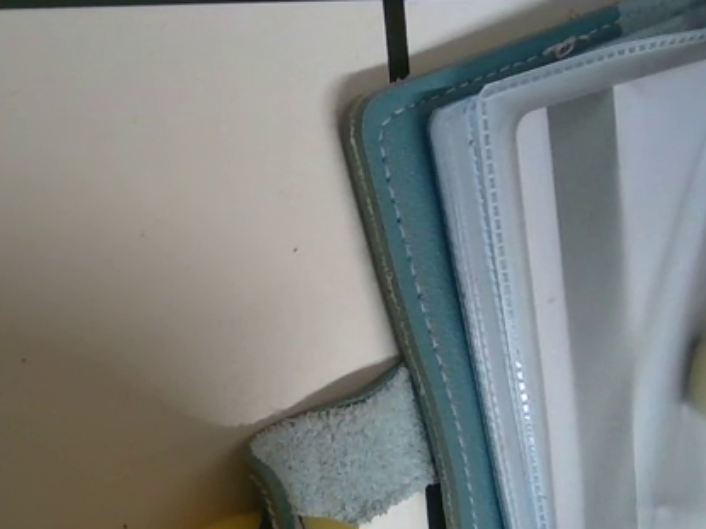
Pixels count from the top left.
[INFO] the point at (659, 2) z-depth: 124 mm
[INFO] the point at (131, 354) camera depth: 77 mm
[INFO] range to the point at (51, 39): 69 mm
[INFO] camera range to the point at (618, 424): 123 mm
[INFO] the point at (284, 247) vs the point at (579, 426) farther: the point at (579, 426)
